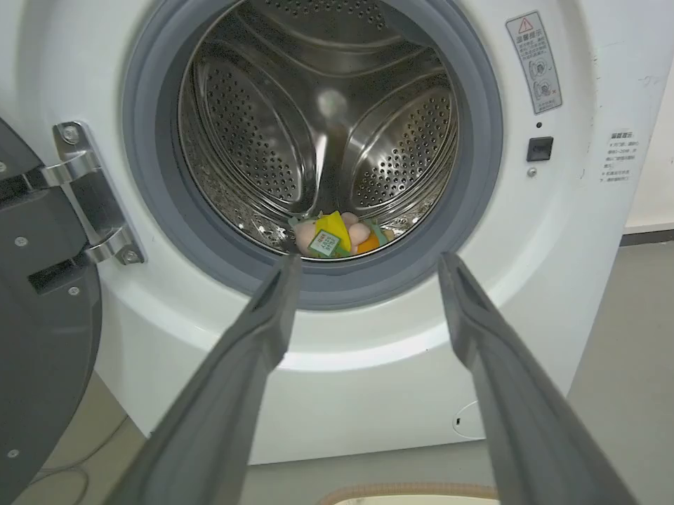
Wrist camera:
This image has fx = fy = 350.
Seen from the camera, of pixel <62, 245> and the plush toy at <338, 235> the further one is the plush toy at <338, 235>.
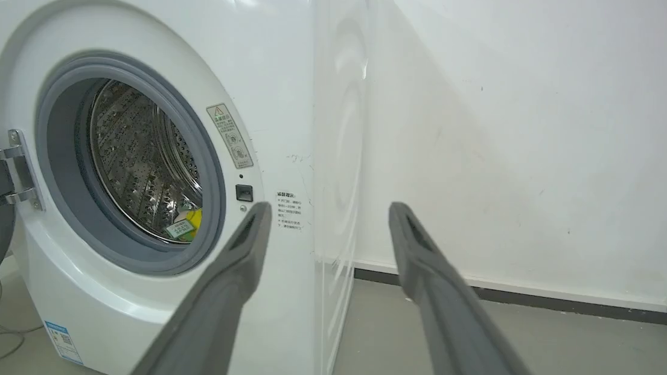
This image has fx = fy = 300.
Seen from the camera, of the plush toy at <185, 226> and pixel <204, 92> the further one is the plush toy at <185, 226>.
